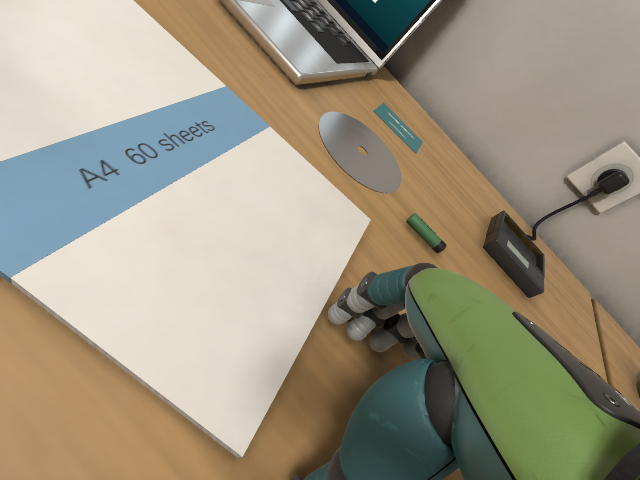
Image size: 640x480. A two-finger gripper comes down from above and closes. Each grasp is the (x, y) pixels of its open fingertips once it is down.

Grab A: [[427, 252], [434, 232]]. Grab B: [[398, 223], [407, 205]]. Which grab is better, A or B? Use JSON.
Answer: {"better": "A", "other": "slips"}

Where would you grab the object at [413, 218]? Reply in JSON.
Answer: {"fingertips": [[403, 213], [445, 256]]}

